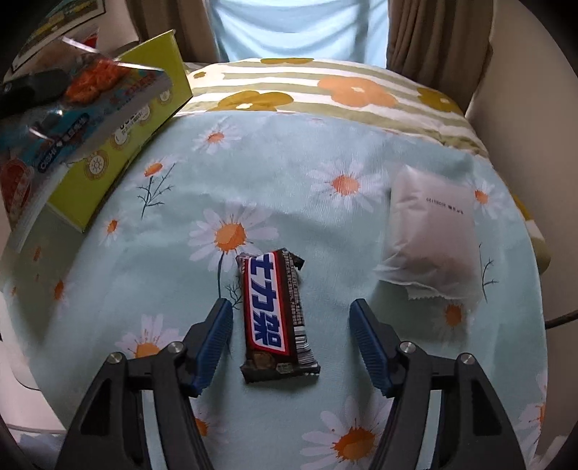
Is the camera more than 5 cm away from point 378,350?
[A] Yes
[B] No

A

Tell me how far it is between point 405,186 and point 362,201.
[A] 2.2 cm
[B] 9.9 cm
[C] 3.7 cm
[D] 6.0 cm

C

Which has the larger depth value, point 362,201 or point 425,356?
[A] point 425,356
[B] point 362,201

B

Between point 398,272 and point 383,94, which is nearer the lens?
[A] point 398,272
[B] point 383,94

A

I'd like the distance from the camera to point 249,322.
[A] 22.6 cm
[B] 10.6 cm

B

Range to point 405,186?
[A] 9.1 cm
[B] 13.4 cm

B

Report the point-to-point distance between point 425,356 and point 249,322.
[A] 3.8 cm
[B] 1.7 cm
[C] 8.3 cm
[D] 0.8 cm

C

